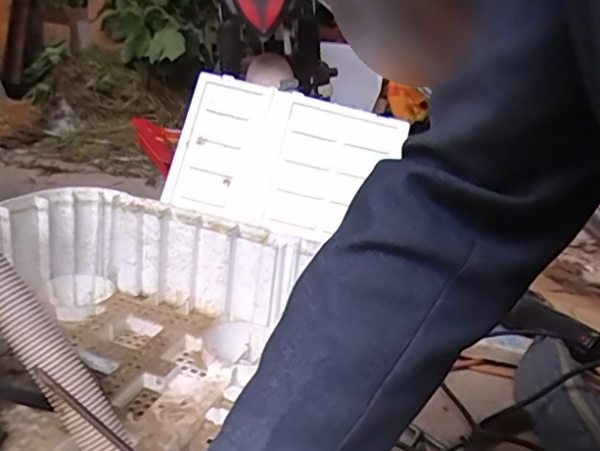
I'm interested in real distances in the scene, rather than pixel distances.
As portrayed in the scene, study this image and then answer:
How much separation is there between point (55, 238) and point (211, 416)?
0.353 metres

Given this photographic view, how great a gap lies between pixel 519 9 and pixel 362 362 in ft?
0.649

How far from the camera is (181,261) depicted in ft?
2.582

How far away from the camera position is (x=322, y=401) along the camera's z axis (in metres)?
0.312

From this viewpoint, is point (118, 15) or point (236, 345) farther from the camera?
point (118, 15)

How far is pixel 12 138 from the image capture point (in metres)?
1.466

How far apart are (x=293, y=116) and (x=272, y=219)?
0.171m

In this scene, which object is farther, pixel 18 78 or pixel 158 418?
pixel 18 78

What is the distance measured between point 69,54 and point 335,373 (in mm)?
1643

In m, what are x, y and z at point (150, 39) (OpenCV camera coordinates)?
(-0.444, -0.550, 1.704)

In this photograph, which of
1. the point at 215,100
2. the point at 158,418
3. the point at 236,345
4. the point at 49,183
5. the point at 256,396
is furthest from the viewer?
the point at 49,183

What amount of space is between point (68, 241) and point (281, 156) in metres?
0.339

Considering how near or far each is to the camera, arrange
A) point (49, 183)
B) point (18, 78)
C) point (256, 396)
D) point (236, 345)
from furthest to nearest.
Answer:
point (18, 78)
point (49, 183)
point (236, 345)
point (256, 396)

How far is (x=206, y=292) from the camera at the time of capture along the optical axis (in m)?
0.784

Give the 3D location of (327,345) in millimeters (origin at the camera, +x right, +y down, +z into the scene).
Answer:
(15, 67, 322)

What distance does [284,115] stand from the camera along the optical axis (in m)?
0.920

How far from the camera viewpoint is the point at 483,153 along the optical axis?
0.310m

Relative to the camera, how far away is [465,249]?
34.1cm

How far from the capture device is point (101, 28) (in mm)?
1738

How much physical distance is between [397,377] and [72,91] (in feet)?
5.180

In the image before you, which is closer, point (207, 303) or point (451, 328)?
point (451, 328)

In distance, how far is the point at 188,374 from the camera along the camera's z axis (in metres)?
0.664

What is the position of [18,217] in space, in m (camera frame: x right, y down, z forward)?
(-0.354, -0.010, 0.722)
